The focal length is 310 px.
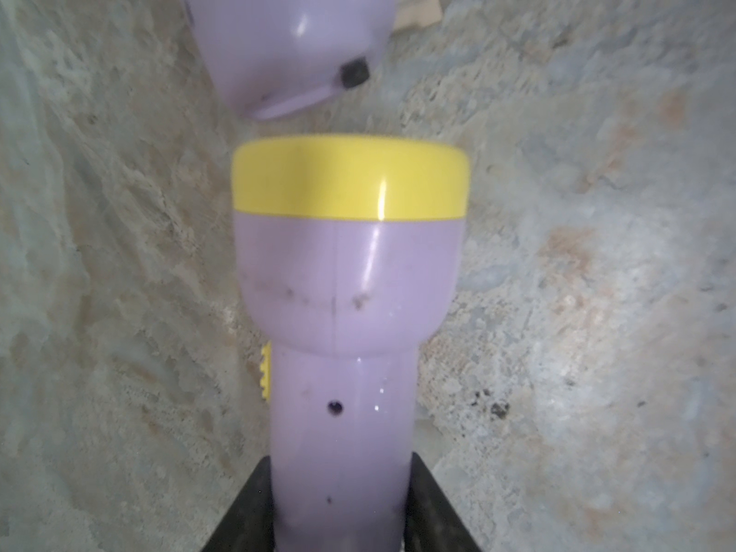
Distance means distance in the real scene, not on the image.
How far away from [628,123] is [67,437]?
20.7cm

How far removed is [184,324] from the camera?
9.8cm

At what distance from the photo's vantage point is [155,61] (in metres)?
0.08

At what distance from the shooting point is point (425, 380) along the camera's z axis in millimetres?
93

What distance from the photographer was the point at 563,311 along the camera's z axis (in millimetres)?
86

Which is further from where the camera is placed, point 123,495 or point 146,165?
point 123,495

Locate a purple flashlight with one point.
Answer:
[349,268]

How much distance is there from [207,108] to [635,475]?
0.511ft

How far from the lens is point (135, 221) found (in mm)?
92

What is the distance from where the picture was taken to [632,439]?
0.09m

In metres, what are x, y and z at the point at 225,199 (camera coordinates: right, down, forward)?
(-0.043, -0.021, 0.089)

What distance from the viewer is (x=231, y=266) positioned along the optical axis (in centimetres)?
9.2

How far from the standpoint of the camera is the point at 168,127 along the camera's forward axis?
0.09 meters

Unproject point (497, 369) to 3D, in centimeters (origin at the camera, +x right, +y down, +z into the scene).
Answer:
(3.6, 2.5, 9.1)
